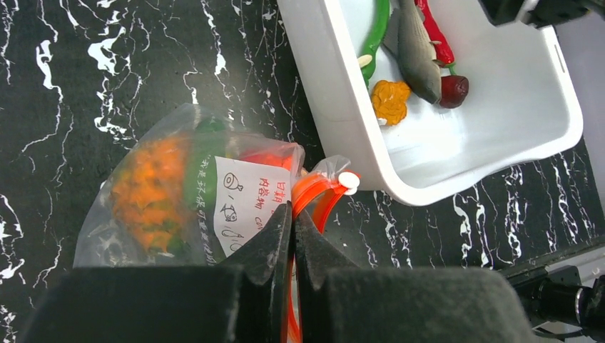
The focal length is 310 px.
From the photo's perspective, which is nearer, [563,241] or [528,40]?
[528,40]

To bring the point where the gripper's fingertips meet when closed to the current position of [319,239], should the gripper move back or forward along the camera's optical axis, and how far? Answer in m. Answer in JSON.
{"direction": "back", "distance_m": 0.047}

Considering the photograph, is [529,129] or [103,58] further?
[529,129]

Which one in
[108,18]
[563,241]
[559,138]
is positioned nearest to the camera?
[108,18]

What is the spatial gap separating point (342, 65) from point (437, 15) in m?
0.33

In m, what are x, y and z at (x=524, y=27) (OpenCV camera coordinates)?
(0.294, -0.190, 0.394)

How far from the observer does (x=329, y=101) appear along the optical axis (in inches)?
12.95

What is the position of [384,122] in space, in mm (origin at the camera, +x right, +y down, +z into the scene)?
(122, -72, 426)

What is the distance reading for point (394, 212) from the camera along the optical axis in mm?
435

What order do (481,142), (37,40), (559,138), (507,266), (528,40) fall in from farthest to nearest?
(507,266)
(481,142)
(528,40)
(559,138)
(37,40)

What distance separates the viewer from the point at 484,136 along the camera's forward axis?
1.512ft

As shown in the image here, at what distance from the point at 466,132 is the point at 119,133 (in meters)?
0.48

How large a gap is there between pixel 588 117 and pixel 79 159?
89.5 cm

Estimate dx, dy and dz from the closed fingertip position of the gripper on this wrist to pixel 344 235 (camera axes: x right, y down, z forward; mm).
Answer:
(64, 60, 253)

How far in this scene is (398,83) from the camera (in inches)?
17.64

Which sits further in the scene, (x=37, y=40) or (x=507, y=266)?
(x=507, y=266)

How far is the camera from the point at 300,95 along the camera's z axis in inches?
16.12

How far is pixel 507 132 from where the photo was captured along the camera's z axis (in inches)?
16.96

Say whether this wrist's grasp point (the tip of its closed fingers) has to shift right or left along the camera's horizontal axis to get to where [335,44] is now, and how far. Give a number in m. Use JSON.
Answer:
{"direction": "right", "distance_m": 0.036}

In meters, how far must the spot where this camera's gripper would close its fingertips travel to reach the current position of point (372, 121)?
0.15

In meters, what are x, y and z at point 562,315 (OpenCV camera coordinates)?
(0.408, 0.216, 0.468)

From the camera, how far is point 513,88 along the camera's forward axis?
1.397 feet

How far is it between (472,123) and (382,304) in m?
0.53

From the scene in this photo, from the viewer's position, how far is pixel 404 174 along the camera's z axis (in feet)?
1.44

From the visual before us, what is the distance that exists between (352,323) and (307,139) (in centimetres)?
37.7

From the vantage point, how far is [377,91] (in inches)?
16.99
